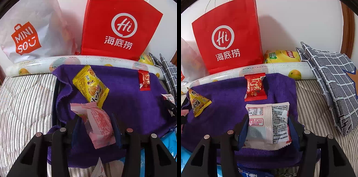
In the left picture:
which of the red paper bag at (119, 30) and the pink snack packet at (99, 122) does the camera see from farther away
The red paper bag.
The pink snack packet at (99, 122) from the purple towel at (129, 103), distance in centimetres?
About 13.0 cm.
Determine whether the yellow biscuit packet at (90, 85) is narrower than 8 cm. (Y/N)
Y.
The rolled fruit-print sheet at (40, 64) and the small red candy packet at (143, 80): which of them is farther from the lens?
The small red candy packet.
What's the biggest dimension of the yellow biscuit packet at (90, 85) in centimetres?
About 8.3 cm.
